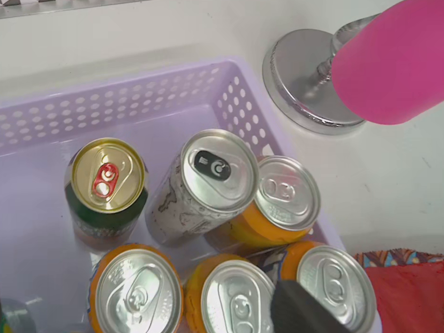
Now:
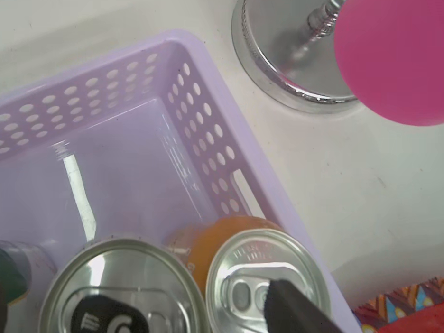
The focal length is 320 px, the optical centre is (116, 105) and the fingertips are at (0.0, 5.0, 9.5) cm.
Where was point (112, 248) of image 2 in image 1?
[211, 135]
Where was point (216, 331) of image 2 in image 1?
[257, 200]
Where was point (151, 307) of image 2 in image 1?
[231, 161]
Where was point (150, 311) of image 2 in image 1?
[231, 162]
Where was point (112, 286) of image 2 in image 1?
[213, 149]
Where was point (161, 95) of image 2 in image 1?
[211, 102]
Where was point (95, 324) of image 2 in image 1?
[205, 162]
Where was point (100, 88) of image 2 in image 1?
[179, 86]
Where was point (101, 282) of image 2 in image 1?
[207, 147]
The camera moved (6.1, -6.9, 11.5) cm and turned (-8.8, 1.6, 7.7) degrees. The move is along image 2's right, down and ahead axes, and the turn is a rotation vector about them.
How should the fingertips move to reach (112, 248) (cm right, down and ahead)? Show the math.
In image 1: (211, 135)
Lens distortion: small
Corrected for the turn = (211, 135) rotated by (8.8, -1.6, -7.7) degrees = (201, 74)
Parallax in y = 74 - 248 = -174 px
Pixels from centre = 74 - 105 = -31 px
Depth = (focal length * move down - pixels from centre * move ahead) / parallax = (320 * (-6.9) - (-31) * 11.5) / (-174) = (-2208 - (-356.5)) / (-174) = -1851.5 / (-174) = 10.6 cm
Right of the camera: about -0.2 cm
Down from the camera: about 4.4 cm
From the fingertips = (right, down, depth) - fingertips = (-0.2, 4.4, 10.6) - (0.0, 5.0, 9.5) = (-0.2, -0.6, 1.1) cm
Between the fingers? maybe
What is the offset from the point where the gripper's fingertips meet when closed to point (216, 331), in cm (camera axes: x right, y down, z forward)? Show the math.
In image 1: (257, 200)
Lens distortion: small
Corrected for the turn = (257, 200) rotated by (8.8, -1.6, -7.7) degrees = (250, 130)
Parallax in y = 130 - 331 = -201 px
Pixels from centre = 130 - 105 = 25 px
Depth = (focal length * move down - pixels from centre * move ahead) / parallax = (320 * (-6.9) - 25 * 11.5) / (-201) = (-2208 - 287.5) / (-201) = -2495.5 / (-201) = 12.4 cm
Right of the camera: about 3.8 cm
Down from the camera: about 8.2 cm
From the fingertips = (right, down, depth) - fingertips = (3.8, 8.2, 12.4) - (0.0, 5.0, 9.5) = (3.8, 3.2, 2.9) cm
Between the fingers? no
